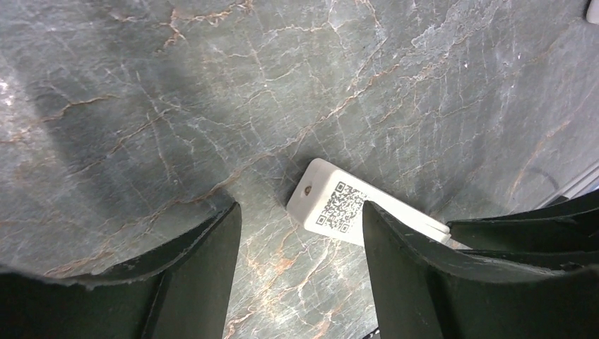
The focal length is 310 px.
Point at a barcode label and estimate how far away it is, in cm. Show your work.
Position in the image: (342, 208)
Edges: (332, 228), (353, 188)
Size in pixels = sqrt((353 - 332)^2 + (228 - 188)^2) = 45 px
Actual size ≈ 2.5 cm
Depth = focal length * actual size / size in pixels = 310 * 2.5 / 45 = 17.2 cm
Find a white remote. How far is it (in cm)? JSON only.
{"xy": [331, 193], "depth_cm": 15.4}
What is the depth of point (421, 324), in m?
0.075
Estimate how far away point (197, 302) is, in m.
0.087
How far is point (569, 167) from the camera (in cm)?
42.5
